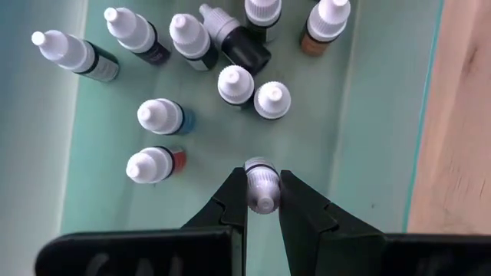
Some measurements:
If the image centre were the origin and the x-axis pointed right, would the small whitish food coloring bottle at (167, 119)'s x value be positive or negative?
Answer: negative
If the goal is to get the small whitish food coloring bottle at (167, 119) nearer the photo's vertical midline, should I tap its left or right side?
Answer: left
